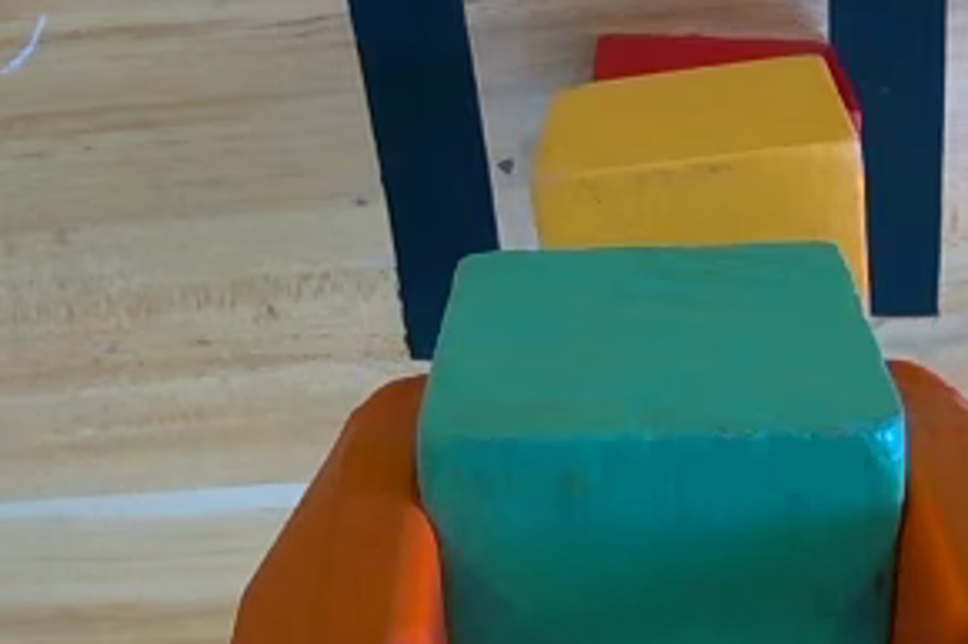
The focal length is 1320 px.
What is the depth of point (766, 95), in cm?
17.2
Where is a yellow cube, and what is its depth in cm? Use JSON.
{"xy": [739, 151], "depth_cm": 15.4}
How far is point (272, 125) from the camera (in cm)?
23.7
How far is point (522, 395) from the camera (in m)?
0.11
